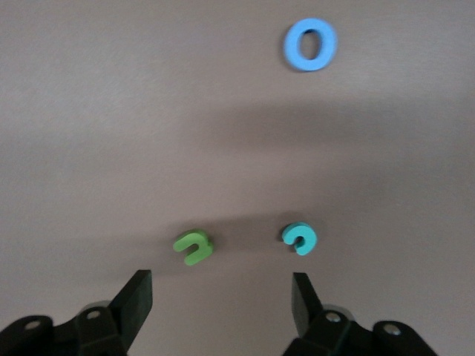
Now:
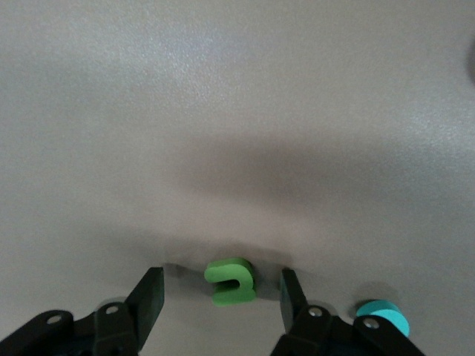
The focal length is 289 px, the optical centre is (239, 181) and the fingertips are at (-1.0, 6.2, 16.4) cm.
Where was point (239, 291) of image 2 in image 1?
[199, 250]
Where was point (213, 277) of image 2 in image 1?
[179, 247]
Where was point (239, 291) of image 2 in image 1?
[199, 250]
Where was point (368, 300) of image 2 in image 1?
[287, 225]
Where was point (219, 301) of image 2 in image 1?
[188, 262]
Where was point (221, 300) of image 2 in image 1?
[189, 261]
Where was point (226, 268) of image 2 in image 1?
[186, 237]
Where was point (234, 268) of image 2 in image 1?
[192, 236]
